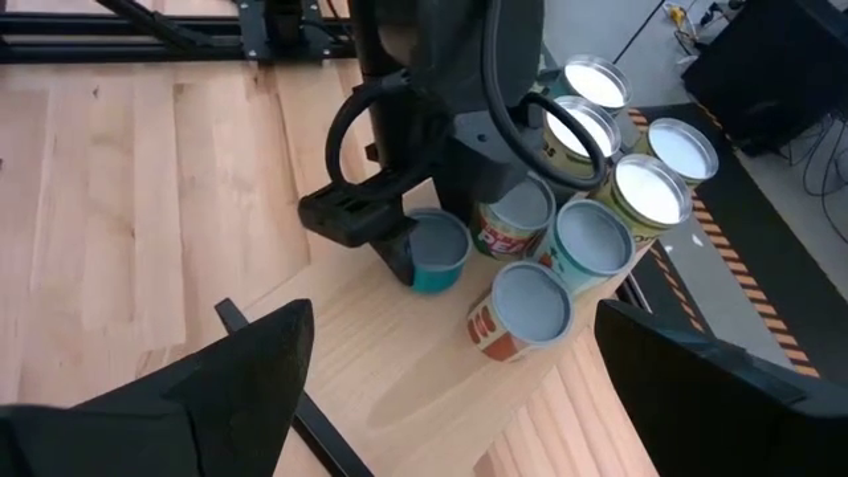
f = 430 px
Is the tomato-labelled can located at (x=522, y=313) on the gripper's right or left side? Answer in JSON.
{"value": "right"}
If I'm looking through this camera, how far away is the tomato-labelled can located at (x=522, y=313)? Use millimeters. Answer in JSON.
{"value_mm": 311}
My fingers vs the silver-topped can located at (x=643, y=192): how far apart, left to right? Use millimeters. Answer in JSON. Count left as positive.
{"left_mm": -165}
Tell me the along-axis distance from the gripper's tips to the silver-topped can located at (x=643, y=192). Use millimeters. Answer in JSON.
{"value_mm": 233}
